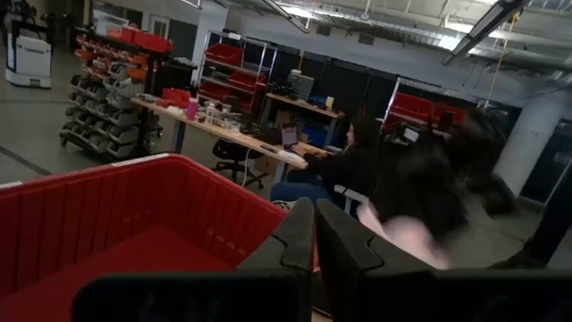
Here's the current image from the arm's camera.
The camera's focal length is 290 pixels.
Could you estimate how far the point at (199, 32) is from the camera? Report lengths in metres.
5.43
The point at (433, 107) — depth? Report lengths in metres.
4.53
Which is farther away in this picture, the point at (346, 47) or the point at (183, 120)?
point at (346, 47)
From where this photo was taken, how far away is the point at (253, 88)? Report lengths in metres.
5.52
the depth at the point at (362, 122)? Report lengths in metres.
2.23
